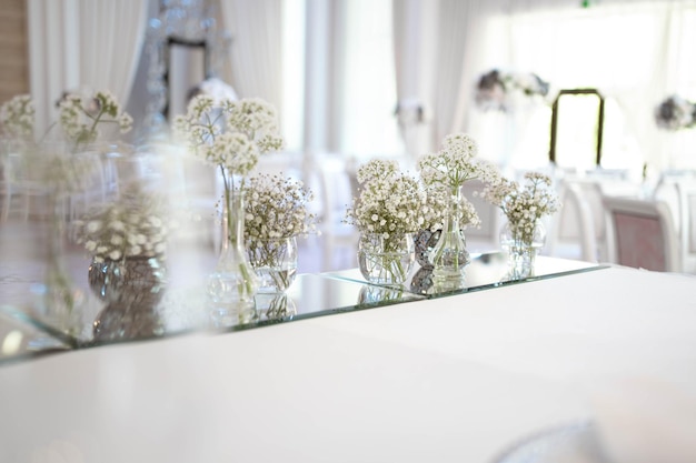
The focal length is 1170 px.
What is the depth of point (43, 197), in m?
1.224
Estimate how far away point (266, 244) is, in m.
1.528
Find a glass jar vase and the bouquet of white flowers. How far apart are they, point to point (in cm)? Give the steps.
Glass jar vase: at (232, 267), depth ~ 142.0 cm
Bouquet of white flowers: at (387, 220), depth ~ 161.0 cm
Gap across the image ~ 20.2 cm
Depth gap = 161.0 - 142.0 = 19.0 cm
Straight-line distance = sqrt(gap across the image**2 + depth gap**2) = sqrt(20.2**2 + 19.0**2) = 27.7 cm
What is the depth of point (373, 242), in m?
1.624
